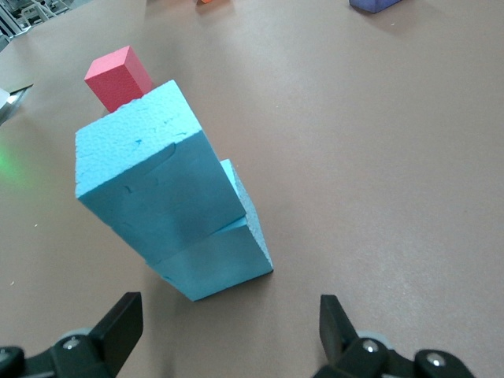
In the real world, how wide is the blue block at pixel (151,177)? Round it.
6 cm
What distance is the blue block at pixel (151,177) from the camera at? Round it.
13 cm
